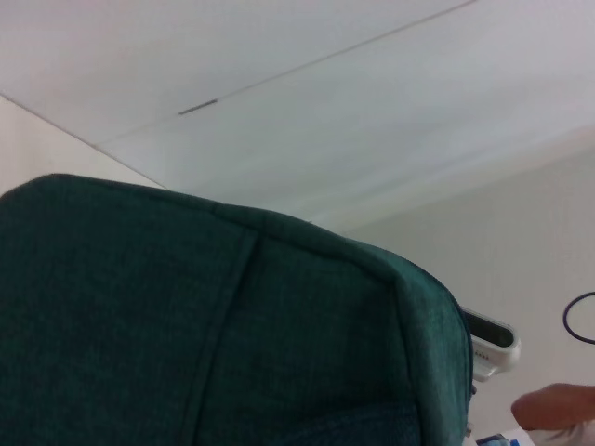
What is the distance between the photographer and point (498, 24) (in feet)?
2.06

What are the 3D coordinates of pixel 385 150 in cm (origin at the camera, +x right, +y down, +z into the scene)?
(15.7, -12.7, 95.6)

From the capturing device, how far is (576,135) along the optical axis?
4.325 feet

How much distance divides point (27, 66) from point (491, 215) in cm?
140.8

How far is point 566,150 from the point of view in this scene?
148.8 cm

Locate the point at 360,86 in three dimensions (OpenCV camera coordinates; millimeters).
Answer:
(81, -165, 673)

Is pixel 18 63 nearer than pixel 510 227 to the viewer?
Yes

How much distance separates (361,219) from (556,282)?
57.5 centimetres

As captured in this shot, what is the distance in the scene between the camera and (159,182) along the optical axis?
2.581 feet

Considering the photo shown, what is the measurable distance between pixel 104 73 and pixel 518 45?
0.49 meters

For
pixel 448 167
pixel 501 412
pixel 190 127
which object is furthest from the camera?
pixel 501 412

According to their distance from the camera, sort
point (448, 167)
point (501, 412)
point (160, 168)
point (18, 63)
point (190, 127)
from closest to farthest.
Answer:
1. point (18, 63)
2. point (190, 127)
3. point (160, 168)
4. point (448, 167)
5. point (501, 412)

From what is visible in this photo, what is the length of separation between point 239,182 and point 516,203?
3.351 ft

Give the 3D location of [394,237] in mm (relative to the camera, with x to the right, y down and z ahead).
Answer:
(299, 33, 1649)

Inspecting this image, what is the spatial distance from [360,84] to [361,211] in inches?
30.04

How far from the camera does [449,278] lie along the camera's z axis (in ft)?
5.32

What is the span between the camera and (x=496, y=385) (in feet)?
5.19

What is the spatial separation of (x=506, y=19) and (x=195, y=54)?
34.6cm

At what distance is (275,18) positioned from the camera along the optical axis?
0.49 m

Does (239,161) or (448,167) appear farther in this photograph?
(448,167)

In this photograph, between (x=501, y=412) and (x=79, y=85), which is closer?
(x=79, y=85)

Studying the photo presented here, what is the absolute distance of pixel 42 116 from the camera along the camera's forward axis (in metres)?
0.53

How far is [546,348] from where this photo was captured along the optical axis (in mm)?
1574
